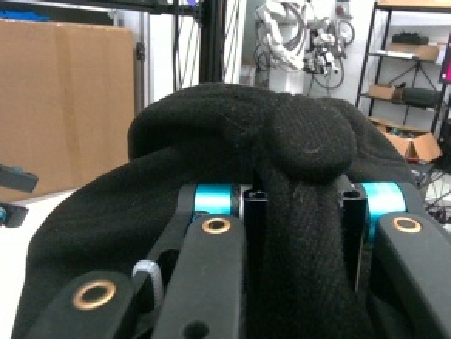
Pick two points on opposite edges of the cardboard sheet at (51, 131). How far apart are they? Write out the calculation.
Physical size ~ 80.1 cm
Edge pixels: (45, 24), (55, 190)
Apparent size = sqrt((55 - 45)**2 + (190 - 24)**2) = 166 px
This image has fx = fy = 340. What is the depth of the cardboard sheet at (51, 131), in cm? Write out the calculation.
Depth = focal length * physical size / apparent size = 340 * 80.1 / 166 = 164.1 cm
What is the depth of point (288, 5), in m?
2.812
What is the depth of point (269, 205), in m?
0.079
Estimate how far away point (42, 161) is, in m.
1.623
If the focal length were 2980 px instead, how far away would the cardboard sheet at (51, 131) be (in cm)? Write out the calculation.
Depth = focal length * physical size / apparent size = 2980 * 80.1 / 166 = 1437.9 cm
